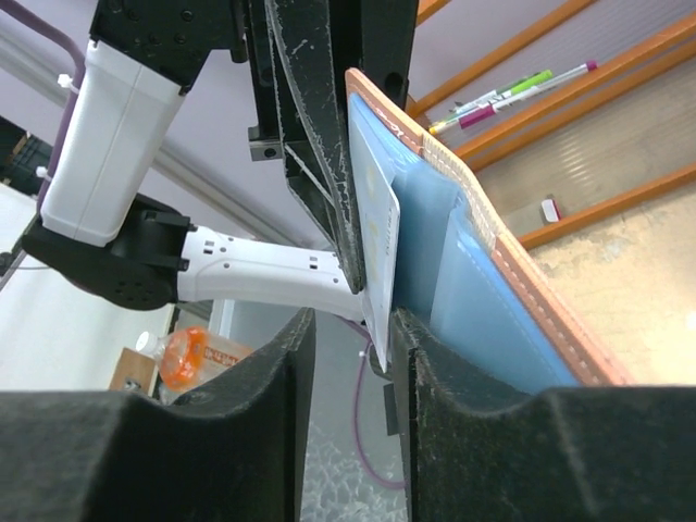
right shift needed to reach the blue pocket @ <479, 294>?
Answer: Yes.
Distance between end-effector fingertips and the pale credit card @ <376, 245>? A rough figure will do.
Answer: About 1 inch from the pale credit card @ <376, 245>.
